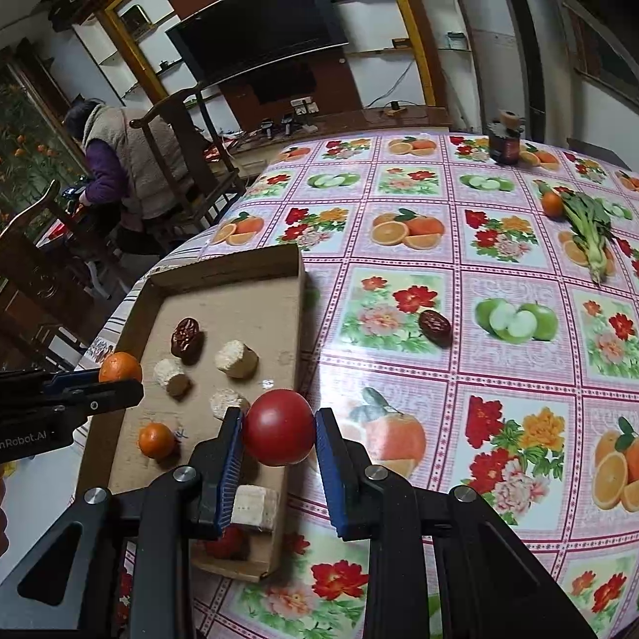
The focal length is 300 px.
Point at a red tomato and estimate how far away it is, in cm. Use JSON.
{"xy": [278, 429], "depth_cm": 11.1}
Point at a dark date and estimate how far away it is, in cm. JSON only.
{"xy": [186, 338], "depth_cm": 30.1}
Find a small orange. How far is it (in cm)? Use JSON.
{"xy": [117, 367], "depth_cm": 18.3}
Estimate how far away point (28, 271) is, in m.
0.612
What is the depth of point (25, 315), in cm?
182.2
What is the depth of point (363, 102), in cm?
172.9
